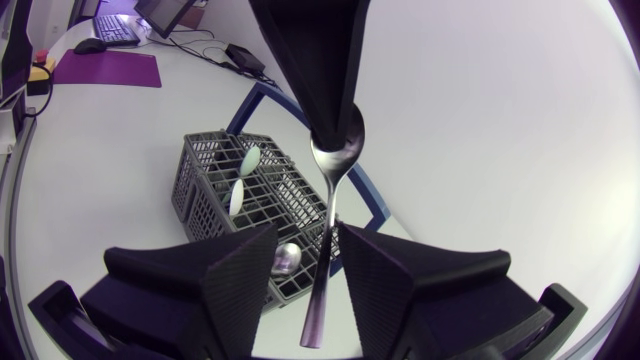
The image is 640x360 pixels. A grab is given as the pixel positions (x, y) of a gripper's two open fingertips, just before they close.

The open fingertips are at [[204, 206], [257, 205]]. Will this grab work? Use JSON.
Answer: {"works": true}

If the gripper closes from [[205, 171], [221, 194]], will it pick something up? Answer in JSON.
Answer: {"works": false, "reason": "finger_hits_object"}

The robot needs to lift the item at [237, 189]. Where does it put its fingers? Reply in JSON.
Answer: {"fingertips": [[215, 208], [246, 202]]}

